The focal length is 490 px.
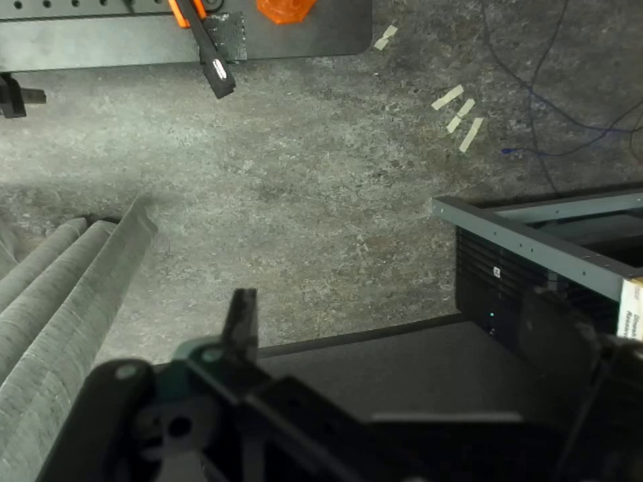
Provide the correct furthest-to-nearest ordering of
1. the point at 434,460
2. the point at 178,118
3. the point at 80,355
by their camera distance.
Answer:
1. the point at 178,118
2. the point at 80,355
3. the point at 434,460

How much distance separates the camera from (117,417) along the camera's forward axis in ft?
0.302

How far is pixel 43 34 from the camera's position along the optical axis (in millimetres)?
503

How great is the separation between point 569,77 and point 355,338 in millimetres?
1101

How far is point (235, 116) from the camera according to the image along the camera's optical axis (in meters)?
1.417

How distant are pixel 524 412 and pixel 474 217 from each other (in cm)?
65.9

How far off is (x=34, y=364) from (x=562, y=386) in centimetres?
58.1

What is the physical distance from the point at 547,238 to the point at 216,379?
1.153m

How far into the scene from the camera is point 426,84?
1528 millimetres

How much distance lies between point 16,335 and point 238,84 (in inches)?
39.96

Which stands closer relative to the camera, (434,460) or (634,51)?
(434,460)

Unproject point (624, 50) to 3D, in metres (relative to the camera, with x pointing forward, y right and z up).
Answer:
(1.655, 0.977, 0.617)

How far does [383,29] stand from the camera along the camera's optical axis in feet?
4.749

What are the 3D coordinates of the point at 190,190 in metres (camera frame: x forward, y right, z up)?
(1.445, -0.391, 0.151)

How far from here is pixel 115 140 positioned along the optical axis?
1355 millimetres

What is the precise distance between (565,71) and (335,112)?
766 mm

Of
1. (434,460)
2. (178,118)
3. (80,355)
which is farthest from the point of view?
(178,118)

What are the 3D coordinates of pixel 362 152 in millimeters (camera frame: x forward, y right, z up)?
(1540, 126, 275)

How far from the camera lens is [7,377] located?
50.0 cm

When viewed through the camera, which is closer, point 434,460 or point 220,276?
point 434,460

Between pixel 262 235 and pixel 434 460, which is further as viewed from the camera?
pixel 262 235

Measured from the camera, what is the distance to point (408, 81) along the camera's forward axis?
1.511m

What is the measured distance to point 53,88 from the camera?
1281mm
